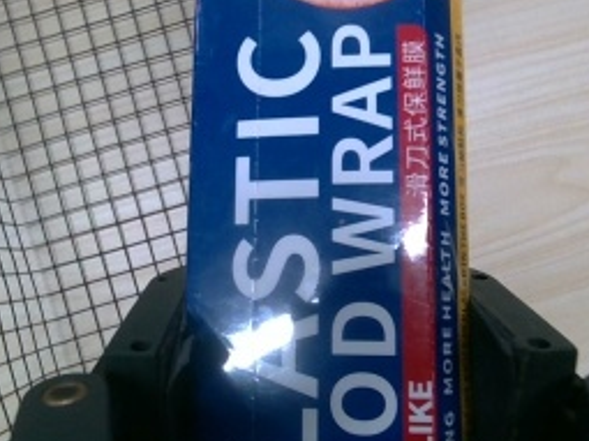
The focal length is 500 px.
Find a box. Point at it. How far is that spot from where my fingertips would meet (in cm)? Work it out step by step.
Where the fingertips would meet: at (313, 303), depth: about 11.4 cm
Box: at (326, 301), depth: about 7.8 cm
Forward = object depth - fingertip depth = 7.8 - 11.4 = -3.6 cm
Right of the fingertips: about -0.1 cm
Down from the fingertips: about -0.3 cm
Distance = sqrt(forward^2 + right^2 + down^2) = sqrt((-3.6)^2 + (-0.1)^2 + (-0.3)^2) = 3.6 cm
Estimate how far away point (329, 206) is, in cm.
7.9
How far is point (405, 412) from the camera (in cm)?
7.5
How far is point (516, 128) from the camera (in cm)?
26.5
